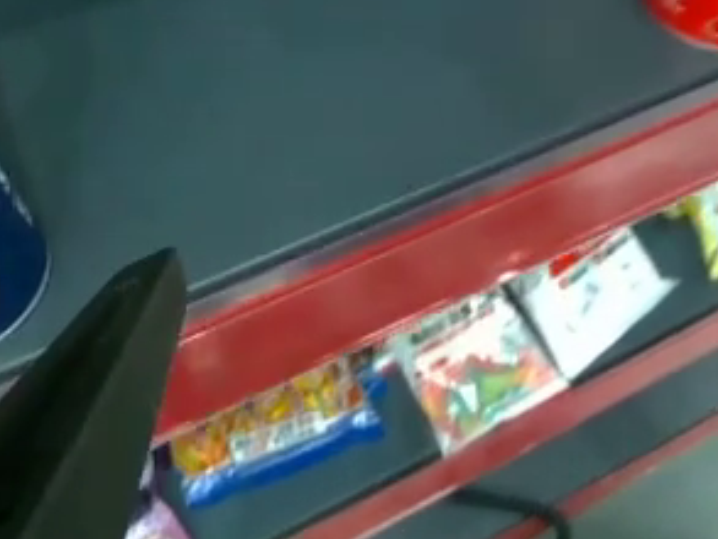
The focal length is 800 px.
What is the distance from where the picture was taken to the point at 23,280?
0.871 ft

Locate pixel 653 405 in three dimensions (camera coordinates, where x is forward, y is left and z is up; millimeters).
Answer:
(1089, -415, -191)

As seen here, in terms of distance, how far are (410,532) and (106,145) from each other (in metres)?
0.843

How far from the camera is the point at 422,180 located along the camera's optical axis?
11.52 inches

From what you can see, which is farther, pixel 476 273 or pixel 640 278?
pixel 640 278

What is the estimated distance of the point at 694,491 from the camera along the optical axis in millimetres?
1194

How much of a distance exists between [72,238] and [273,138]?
0.257ft

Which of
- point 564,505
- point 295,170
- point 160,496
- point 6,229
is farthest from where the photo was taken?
point 564,505

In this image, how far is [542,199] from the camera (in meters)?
0.298

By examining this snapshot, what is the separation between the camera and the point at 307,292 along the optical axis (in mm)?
280

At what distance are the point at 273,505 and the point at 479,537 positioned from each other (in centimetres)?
48.5

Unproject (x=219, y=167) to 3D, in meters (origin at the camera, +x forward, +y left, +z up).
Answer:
(0.299, 0.049, 0.036)

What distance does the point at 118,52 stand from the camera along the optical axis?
0.329m

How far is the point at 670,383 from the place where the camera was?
110.3cm

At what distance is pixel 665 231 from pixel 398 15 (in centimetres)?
50.4

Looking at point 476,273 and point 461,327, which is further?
point 461,327

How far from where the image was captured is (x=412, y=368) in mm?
670

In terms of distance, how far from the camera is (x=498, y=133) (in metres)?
0.301

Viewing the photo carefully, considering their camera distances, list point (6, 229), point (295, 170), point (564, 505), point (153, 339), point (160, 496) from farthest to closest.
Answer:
1. point (564, 505)
2. point (160, 496)
3. point (295, 170)
4. point (6, 229)
5. point (153, 339)

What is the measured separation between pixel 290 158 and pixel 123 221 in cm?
6.2

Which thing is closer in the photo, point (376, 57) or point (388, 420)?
point (376, 57)

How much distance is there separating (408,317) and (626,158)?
0.341 feet

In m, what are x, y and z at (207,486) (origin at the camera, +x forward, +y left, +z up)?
(0.631, 0.116, -0.169)
